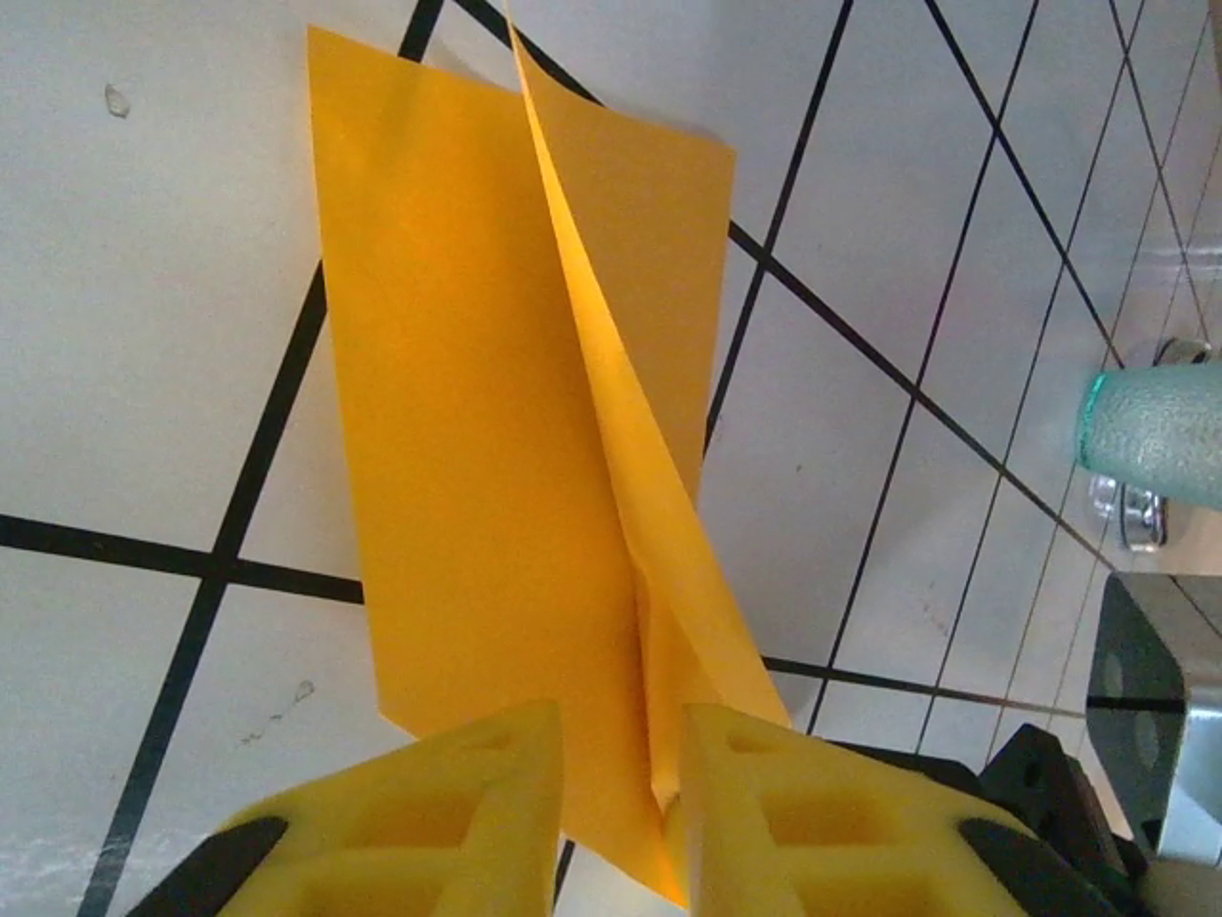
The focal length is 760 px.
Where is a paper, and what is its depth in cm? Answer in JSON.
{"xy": [524, 247], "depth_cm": 14.0}
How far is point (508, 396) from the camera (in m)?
0.144
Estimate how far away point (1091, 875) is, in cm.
15.7
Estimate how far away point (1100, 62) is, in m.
0.321
